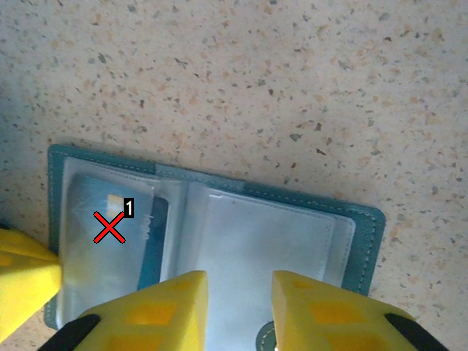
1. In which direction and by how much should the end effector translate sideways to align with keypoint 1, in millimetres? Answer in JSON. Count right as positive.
{"right_mm": -59}
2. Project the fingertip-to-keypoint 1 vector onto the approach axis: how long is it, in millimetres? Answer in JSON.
{"result_mm": 38}
